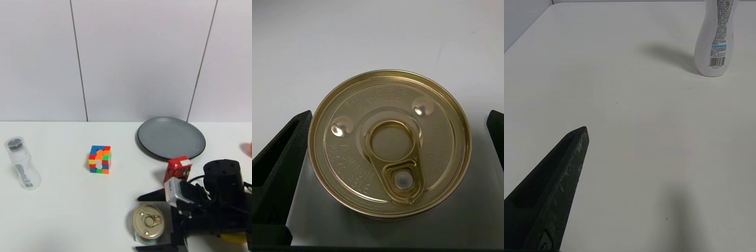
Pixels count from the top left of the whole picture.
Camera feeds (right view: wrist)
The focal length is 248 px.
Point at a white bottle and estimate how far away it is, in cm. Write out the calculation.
Pixel: (716, 42)
Edges: (698, 35), (732, 39)
Span in the image = sqrt((732 - 698)^2 + (39 - 35)^2) = 34 px
Actual span ≈ 4.8 cm
Distance = focal length * actual span / span in the image = 248 * 4.8 / 34 = 35.0 cm
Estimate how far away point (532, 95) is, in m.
0.367
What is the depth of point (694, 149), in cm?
28.5
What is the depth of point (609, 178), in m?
0.261
